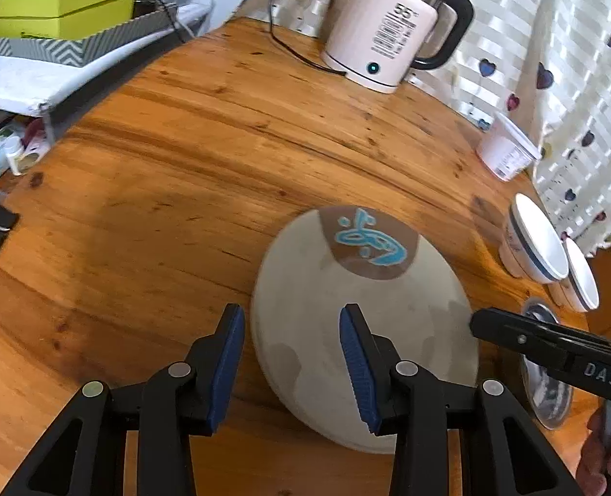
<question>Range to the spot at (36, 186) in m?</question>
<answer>0.143 m.</answer>
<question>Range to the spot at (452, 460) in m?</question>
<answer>0.150 m.</answer>
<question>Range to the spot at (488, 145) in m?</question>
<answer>0.434 m.</answer>
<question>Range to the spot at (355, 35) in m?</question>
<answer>0.366 m.</answer>
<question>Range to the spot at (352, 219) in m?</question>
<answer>0.190 m.</answer>
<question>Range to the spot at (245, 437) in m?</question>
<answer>0.126 m.</answer>
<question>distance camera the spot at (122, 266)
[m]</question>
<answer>0.148 m.</answer>
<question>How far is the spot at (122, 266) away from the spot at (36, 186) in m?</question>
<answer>0.103 m.</answer>
